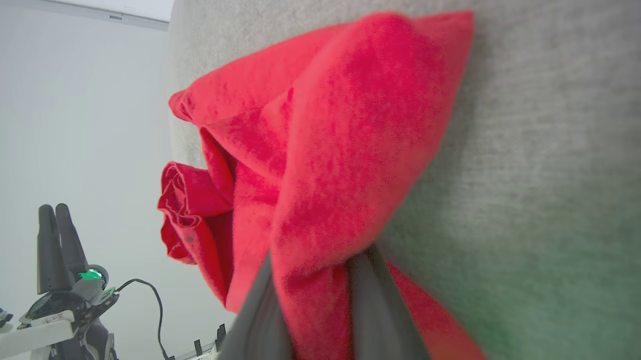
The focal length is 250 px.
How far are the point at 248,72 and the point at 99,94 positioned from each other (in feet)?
2.949

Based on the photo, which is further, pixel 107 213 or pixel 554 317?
pixel 107 213

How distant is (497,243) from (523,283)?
0.013 metres

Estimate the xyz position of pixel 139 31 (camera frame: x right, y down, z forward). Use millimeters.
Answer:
(-582, -470, 772)

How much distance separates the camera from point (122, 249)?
0.726 metres

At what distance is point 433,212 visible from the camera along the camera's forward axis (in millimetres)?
85

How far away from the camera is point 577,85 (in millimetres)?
52

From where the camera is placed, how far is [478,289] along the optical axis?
0.258ft

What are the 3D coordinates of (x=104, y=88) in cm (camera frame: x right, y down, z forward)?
(-67.0, -27.4, 74.2)

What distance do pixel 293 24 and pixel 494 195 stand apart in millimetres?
121

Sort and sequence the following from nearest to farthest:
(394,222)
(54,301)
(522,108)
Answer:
(522,108)
(394,222)
(54,301)

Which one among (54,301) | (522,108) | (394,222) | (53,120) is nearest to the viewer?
(522,108)

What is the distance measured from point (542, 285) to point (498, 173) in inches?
1.32

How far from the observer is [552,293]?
64 millimetres

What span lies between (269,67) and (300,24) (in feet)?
0.086

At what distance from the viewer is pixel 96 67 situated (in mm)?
724

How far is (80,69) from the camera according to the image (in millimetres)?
699

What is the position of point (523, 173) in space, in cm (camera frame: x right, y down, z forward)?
(5.4, -0.1, 6.3)

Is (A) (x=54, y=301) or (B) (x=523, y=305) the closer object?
(B) (x=523, y=305)

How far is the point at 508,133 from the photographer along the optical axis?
64 mm

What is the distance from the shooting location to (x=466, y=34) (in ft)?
0.211

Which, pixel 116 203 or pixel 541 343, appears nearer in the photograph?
pixel 541 343

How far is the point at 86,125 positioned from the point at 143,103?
0.173m
